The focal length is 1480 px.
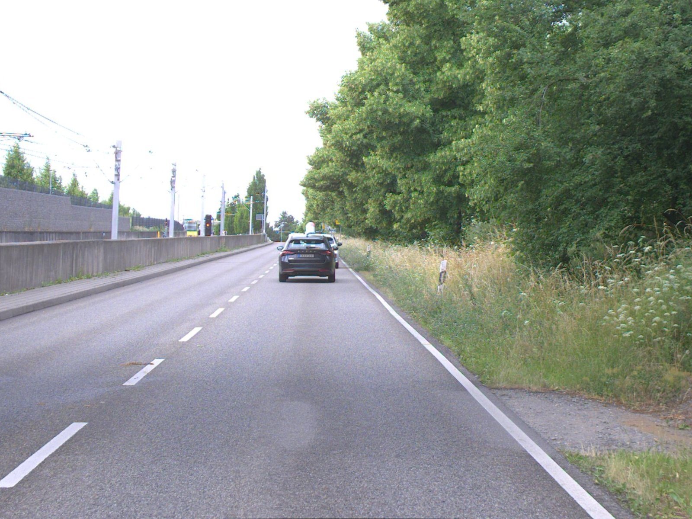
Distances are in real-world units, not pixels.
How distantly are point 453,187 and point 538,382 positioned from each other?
24333 millimetres

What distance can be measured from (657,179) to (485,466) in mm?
11625

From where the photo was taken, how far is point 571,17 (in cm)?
2213

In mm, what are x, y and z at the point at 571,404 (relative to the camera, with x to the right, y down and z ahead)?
(2170, 1381, 14248)

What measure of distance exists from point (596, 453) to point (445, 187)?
28.4 m

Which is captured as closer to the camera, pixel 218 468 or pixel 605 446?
pixel 218 468

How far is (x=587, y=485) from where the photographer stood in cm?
919

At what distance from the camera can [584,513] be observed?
826cm

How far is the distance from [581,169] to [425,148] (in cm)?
1951

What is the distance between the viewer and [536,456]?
1034cm

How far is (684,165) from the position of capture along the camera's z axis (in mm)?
22500

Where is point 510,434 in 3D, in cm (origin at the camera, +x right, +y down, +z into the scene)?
(127, 134, 1149)

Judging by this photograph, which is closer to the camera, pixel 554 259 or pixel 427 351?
pixel 427 351

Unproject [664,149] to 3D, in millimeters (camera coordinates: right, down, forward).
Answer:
(4522, -1549, 21092)

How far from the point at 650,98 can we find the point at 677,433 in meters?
7.91

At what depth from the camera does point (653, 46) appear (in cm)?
1895

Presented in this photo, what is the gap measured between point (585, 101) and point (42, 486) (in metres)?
14.4

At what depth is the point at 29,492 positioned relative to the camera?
867cm

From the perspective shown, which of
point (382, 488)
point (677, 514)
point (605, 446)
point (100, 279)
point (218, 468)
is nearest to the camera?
point (677, 514)

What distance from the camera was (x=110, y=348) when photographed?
19145 mm

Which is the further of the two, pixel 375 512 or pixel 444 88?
pixel 444 88

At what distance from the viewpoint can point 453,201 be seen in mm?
39329

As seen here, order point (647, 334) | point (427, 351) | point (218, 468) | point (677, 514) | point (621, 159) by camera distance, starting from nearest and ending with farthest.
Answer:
point (677, 514), point (218, 468), point (647, 334), point (427, 351), point (621, 159)
